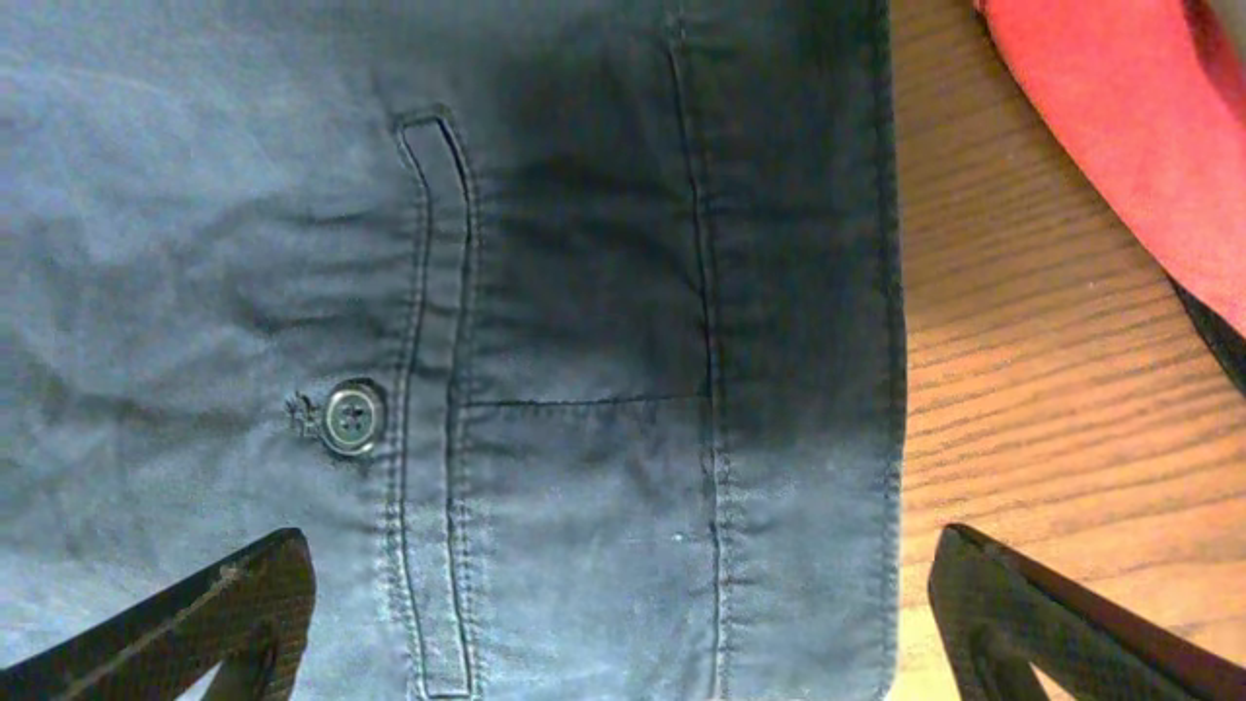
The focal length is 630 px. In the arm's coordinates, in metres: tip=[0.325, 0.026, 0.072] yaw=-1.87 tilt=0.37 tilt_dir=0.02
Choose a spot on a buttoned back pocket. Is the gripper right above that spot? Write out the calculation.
Buttoned back pocket: pixel (355, 413)
Going straight down, the gripper lands at: (654, 454)
Gap right in the image ~ -0.086 m
Gap up in the image ~ 0.009 m
Image right, in the arm's axes = (cos(yaw), sin(yaw)) = (cos(-1.87), sin(-1.87)) = (-0.295, -0.956)
Image up, in the arm's axes = (-sin(yaw), cos(yaw)) = (0.956, -0.295)
Move = gap right * image right + gap up * image up = -0.086 * (-0.295, -0.956) + 0.009 * (0.956, -0.295) = (0.034, 0.080) m
New position = tip + move = (0.325, 0.026) + (0.034, 0.080) = (0.359, 0.106) m
Length of the move = sqrt(0.034**2 + 0.080**2) = 0.087 m
Lined up (within 0.02 m)? 0.087 >= 0.02, so no
